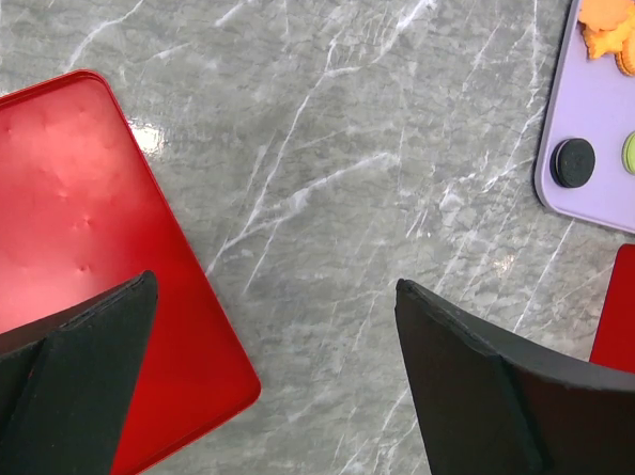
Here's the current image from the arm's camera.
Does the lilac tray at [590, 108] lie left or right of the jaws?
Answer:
I'd say right.
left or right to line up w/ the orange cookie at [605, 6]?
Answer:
I'd say right.
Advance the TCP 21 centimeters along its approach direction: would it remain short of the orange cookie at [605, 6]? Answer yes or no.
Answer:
Yes
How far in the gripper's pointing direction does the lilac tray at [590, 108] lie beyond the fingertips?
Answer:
About 11 inches, forward only.
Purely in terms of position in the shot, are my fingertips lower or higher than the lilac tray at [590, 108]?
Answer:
The fingertips are lower in the shot.
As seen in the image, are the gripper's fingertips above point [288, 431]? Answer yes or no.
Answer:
Yes.
